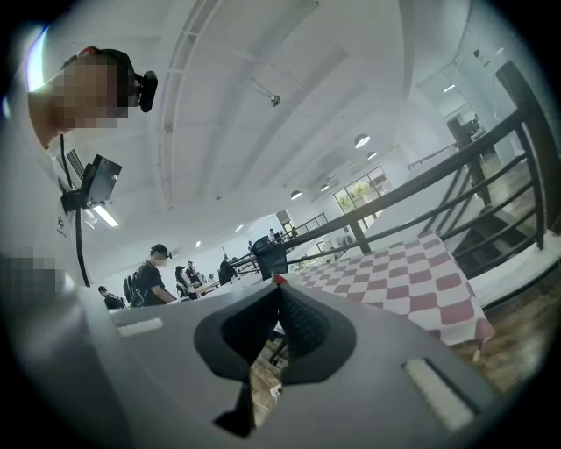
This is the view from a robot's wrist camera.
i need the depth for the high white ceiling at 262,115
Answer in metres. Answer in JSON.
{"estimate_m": 2.775}
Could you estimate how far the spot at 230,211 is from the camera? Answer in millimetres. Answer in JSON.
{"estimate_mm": 5167}
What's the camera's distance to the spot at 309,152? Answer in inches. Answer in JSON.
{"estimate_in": 192.6}
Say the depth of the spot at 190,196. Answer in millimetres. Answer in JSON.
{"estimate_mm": 4233}
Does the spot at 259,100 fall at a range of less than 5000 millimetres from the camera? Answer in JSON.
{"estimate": true}
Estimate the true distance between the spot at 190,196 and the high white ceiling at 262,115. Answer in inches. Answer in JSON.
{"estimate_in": 141.6}
